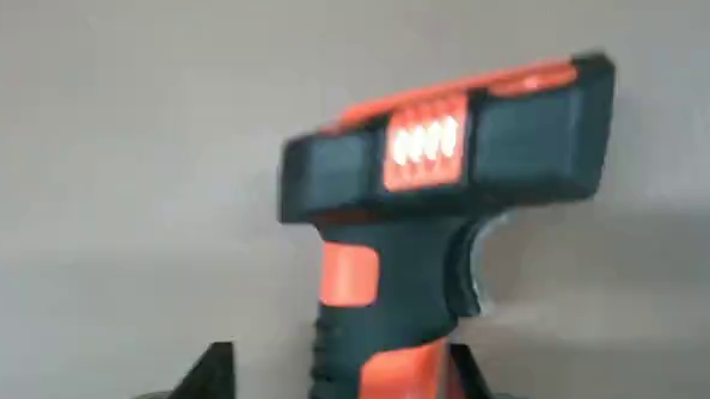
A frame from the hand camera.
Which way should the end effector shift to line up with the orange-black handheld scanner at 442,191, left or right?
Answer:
Right.
